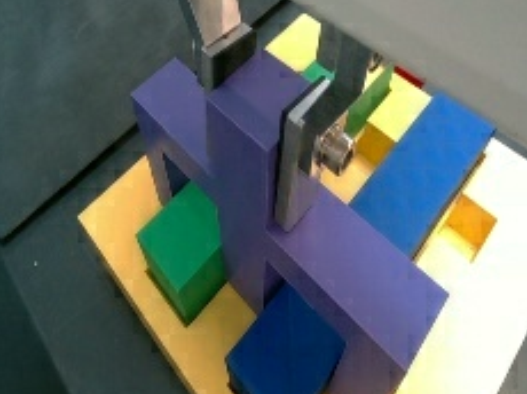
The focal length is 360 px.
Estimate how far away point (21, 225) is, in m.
0.307
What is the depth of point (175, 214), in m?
0.195
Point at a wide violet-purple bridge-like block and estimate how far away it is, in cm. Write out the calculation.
Location: (225, 140)
Opposite edges: (169, 64), (414, 355)
Span in pixels = sqrt((414 - 169)**2 + (355 - 64)**2) = 380 px
Physical span ~ 15.5 cm
Depth = focal length * physical span / span in pixels = 360 * 15.5 / 380 = 14.7 cm
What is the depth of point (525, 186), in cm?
22.4
